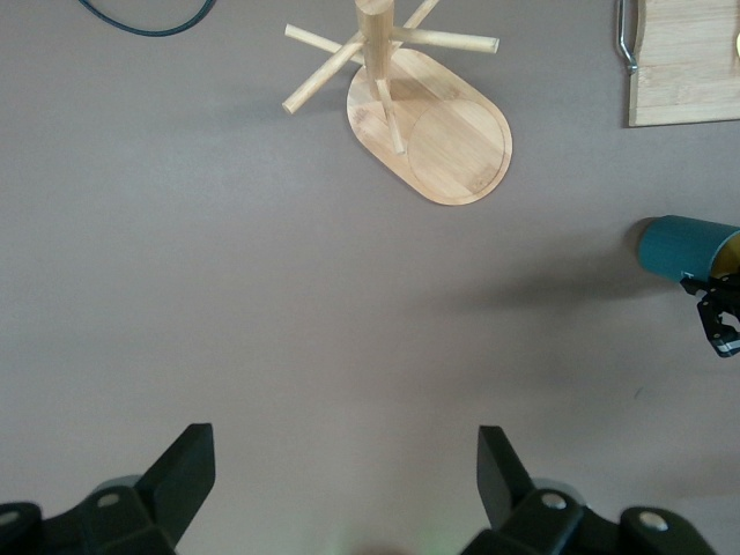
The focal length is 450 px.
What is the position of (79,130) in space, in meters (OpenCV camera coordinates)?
(-0.373, -0.193, 0.562)

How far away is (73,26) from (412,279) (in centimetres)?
51.7

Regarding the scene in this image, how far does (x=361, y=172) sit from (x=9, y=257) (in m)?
0.48

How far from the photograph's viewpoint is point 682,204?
571 millimetres

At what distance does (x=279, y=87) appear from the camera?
0.55m

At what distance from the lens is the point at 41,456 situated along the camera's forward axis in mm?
656

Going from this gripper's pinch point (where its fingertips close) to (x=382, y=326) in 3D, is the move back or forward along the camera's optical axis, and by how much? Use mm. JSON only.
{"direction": "forward", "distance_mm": 445}

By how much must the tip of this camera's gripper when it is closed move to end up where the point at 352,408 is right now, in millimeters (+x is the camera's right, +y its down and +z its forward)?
(-20, 116, 470)

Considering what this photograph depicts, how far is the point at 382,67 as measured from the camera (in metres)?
0.39

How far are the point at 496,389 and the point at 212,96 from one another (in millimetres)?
537

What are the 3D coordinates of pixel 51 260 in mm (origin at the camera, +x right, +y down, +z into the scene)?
(-432, -29, 595)

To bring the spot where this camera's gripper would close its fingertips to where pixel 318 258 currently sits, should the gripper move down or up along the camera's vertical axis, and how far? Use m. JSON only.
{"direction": "up", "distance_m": 0.094}

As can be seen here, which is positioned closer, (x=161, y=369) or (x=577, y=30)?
(x=577, y=30)

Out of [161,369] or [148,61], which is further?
[161,369]

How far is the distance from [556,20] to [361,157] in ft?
0.93

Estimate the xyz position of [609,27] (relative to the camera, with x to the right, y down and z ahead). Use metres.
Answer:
(0.281, -0.304, 0.529)

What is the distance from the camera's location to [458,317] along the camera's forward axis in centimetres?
60.5

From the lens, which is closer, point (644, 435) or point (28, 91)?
point (28, 91)

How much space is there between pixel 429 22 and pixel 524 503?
0.56 meters

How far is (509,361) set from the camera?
0.62 m

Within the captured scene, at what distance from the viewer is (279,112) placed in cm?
55.5

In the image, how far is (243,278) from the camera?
59.8 centimetres

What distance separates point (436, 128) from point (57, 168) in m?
0.49

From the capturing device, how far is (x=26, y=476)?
0.66m

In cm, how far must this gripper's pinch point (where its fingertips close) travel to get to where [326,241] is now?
44.1
